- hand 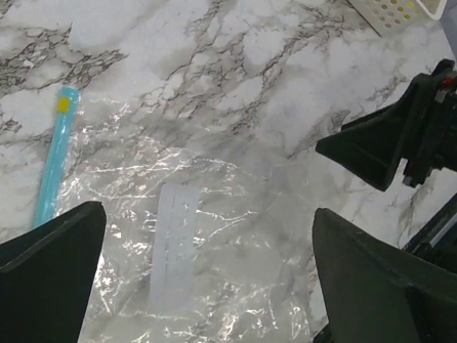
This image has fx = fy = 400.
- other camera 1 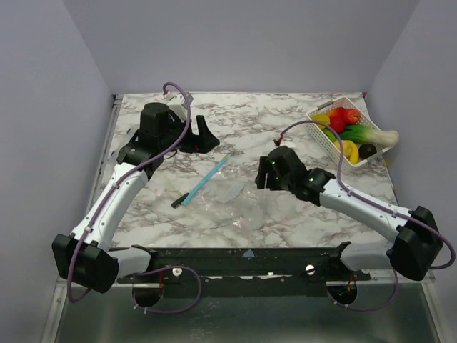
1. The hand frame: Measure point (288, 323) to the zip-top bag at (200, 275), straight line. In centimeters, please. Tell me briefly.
A straight line from point (288, 323) to the zip-top bag at (200, 275) would be 12.6 cm long.
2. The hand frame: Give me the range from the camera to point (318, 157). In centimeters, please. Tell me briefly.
In camera coordinates, point (318, 157) has a depth of 50.9 cm.
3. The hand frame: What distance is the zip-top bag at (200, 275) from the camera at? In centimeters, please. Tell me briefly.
The zip-top bag at (200, 275) is at a depth of 40.9 cm.
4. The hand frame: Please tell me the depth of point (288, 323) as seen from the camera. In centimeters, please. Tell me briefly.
The z-distance from the camera to point (288, 323) is 45.7 cm.
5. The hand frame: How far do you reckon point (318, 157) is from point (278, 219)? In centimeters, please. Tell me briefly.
Point (318, 157) and point (278, 219) sit about 10.1 cm from each other.
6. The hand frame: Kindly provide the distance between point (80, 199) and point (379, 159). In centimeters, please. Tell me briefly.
The direct distance between point (80, 199) and point (379, 159) works out to 26.8 cm.
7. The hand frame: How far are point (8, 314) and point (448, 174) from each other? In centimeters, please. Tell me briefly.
The segment joining point (8, 314) and point (448, 174) has a length of 69.3 cm.
